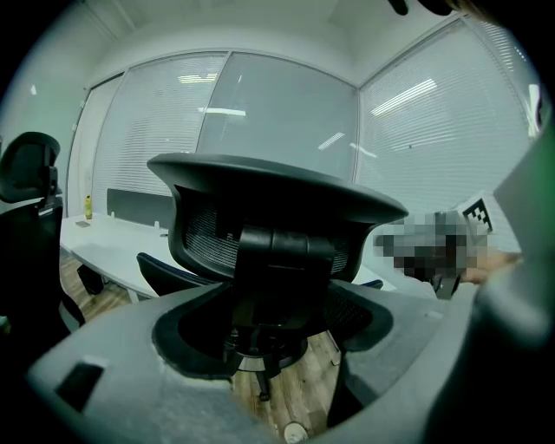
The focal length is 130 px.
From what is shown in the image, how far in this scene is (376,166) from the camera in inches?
30.74

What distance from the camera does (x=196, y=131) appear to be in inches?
29.33

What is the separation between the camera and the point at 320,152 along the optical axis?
0.93 metres

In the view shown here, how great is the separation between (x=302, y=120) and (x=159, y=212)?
4.198 ft

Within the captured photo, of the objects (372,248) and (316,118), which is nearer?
(372,248)

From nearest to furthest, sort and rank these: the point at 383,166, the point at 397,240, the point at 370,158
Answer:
1. the point at 397,240
2. the point at 383,166
3. the point at 370,158

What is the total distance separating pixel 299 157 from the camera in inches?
36.01

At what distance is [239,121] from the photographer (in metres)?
0.80

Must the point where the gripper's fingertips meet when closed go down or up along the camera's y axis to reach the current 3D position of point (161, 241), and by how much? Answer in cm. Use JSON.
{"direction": "down", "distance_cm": 7.4}

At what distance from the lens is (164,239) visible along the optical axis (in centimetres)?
65.5

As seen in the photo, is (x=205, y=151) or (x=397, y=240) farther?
(x=205, y=151)

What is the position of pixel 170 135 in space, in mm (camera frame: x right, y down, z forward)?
(-802, -632, 708)

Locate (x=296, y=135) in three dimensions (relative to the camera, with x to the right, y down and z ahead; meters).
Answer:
(0.135, -0.639, 0.881)

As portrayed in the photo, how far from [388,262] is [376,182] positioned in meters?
0.54

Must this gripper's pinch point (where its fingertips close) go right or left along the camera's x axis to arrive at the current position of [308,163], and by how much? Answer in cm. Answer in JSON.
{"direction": "right", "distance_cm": 22.0}

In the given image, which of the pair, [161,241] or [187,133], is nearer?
[161,241]

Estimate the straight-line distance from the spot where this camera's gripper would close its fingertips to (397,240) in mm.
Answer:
839

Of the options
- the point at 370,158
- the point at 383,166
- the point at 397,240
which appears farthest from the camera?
the point at 370,158

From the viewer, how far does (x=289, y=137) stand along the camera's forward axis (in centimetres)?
87.6

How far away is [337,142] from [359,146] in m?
0.21

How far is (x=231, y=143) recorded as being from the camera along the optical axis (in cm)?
81.7

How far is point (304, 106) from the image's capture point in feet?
2.78

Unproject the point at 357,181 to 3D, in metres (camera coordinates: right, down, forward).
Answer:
(0.660, -0.322, 0.967)

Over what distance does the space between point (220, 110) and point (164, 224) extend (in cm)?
93.8

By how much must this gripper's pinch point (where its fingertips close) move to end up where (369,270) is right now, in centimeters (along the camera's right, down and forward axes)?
(61.2, 28.4, 64.0)

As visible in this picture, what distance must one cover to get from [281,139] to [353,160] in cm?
64.9

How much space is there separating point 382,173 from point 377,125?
0.42m
